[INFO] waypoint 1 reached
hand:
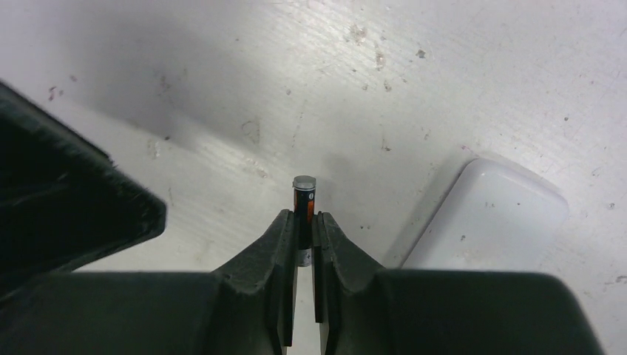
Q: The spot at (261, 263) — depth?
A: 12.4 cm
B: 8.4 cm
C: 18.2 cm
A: B
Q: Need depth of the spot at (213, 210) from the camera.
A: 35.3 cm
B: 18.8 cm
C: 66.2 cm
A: B
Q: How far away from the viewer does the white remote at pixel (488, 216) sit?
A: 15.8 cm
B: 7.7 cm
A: A
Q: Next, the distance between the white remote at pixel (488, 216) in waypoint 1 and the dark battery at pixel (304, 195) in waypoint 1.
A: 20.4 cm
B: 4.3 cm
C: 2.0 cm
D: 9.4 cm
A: D
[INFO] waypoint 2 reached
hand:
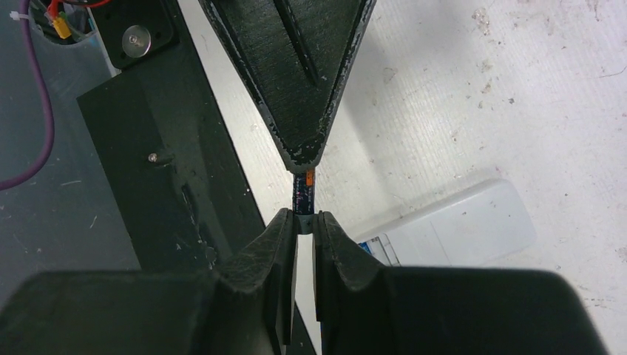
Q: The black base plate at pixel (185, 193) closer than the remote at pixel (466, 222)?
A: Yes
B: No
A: B
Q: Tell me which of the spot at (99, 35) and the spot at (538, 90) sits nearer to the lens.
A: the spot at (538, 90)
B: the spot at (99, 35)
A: A
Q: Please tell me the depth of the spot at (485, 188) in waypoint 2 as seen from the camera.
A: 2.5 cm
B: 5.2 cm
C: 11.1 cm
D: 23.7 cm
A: D
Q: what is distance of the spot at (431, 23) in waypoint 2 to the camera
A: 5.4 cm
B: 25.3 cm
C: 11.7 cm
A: B
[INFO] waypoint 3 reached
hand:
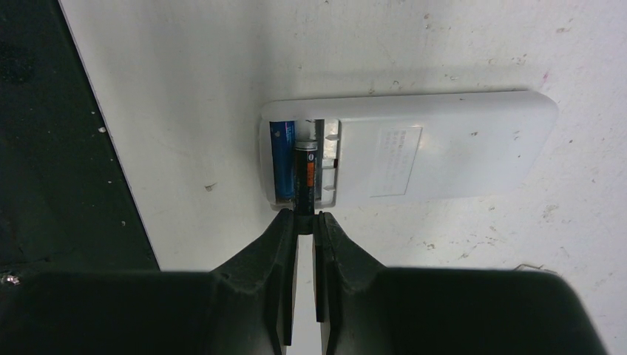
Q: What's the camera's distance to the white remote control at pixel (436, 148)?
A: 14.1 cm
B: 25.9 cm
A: A
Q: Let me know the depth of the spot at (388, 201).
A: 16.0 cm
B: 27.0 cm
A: A
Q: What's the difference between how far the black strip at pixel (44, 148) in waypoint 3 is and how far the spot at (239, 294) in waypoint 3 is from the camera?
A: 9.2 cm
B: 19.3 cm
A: A
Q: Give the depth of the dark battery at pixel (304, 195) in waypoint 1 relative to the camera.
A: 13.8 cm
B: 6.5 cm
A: A
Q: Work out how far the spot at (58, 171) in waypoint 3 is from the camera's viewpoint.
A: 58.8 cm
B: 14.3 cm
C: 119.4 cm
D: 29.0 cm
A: B
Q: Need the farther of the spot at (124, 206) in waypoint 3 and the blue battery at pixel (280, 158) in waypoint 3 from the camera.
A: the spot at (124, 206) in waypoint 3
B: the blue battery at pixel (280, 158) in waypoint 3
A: A
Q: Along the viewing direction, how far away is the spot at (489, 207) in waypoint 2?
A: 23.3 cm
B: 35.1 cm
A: A
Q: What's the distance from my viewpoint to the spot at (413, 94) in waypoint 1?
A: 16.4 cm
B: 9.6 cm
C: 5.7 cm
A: A
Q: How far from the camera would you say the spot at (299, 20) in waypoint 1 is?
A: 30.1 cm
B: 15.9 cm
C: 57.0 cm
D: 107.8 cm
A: B
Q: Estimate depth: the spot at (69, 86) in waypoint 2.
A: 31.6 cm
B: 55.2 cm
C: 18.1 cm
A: A
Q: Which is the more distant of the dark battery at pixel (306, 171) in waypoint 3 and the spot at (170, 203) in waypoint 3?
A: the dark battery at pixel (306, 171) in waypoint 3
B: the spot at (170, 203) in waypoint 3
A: B
